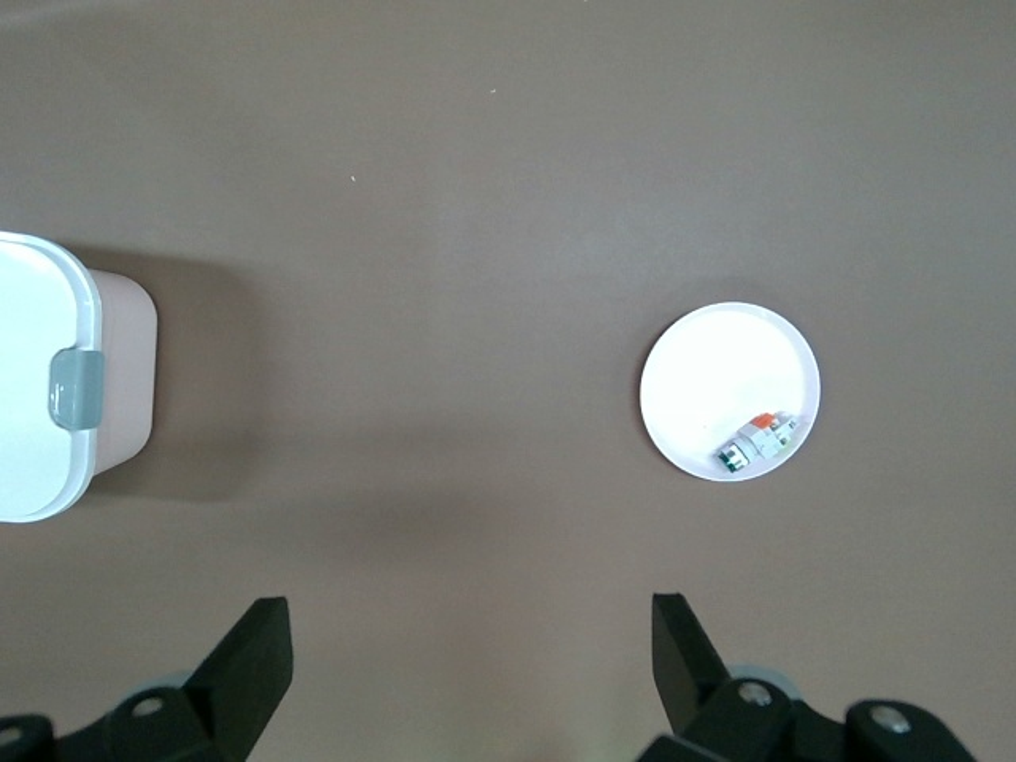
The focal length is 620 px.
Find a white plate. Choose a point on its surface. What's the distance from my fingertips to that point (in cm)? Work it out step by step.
Where the fingertips would meet: pixel (471, 607), depth ~ 16.4 cm
White plate: pixel (732, 361), depth ~ 64.0 cm
Ahead = object depth - fingertip depth = 64.0 - 16.4 = 47.6 cm
Right of the fingertips ~ 24.1 cm
Down from the fingertips ~ -8.3 cm
Straight-line distance = sqrt(ahead**2 + right**2 + down**2) = sqrt(47.6**2 + 24.1**2 + (-8.3)**2) = 54.0 cm
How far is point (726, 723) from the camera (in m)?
0.097
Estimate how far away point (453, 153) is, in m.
0.624
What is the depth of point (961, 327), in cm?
63.9
